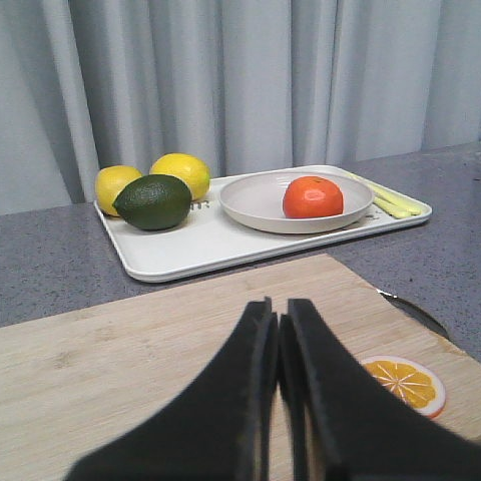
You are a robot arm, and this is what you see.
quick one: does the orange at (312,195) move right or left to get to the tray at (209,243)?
Left.
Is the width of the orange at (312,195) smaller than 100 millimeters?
Yes.
